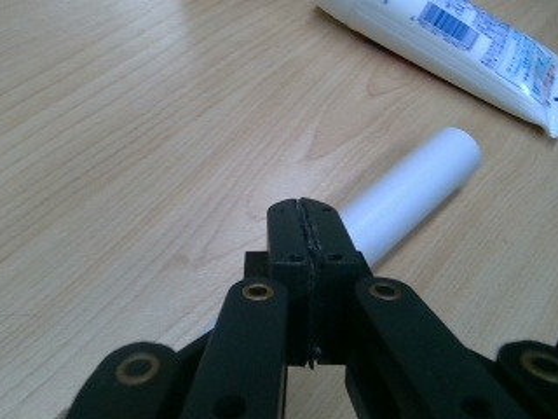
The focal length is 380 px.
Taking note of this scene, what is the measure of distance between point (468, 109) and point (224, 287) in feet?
0.541

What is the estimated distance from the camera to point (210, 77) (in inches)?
7.87

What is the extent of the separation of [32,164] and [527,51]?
0.255m

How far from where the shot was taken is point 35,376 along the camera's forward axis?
0.129 m

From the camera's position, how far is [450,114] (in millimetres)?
210

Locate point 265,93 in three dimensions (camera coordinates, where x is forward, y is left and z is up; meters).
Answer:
(0.200, 0.007, 0.061)

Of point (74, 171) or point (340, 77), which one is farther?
point (340, 77)

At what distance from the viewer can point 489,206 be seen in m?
0.186

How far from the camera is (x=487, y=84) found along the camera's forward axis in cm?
20.5

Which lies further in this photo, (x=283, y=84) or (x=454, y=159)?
(x=283, y=84)

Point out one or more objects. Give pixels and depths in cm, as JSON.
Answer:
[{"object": "white cylinder", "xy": [412, 187], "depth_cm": 16.4}, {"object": "toothpaste tube", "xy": [455, 48], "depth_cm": 20.2}]

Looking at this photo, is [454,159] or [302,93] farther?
[302,93]

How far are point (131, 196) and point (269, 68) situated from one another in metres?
0.103

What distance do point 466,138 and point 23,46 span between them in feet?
0.756

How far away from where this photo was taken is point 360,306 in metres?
0.070

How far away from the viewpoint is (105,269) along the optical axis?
0.148 meters

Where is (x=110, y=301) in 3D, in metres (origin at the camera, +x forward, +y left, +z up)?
(0.143, 0.066, -0.036)

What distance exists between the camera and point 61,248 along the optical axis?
0.491 feet
